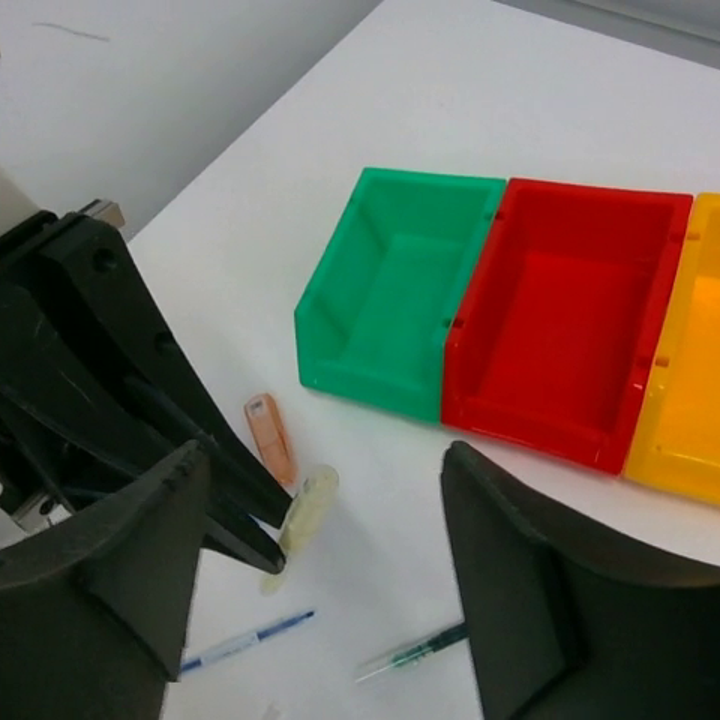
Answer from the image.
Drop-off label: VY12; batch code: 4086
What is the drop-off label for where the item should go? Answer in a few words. VY12
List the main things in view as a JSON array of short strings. ["green bin", "red bin", "yellow bin", "black robot gripper", "pale translucent object", "orange-pink object", "blue-tipped pen", "green pen", "white table"]
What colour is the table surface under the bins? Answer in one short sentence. The table surface is white.
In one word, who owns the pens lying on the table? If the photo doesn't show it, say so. Unknown
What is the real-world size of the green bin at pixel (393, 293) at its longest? 18.5 cm.
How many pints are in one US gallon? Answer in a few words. Eight pints
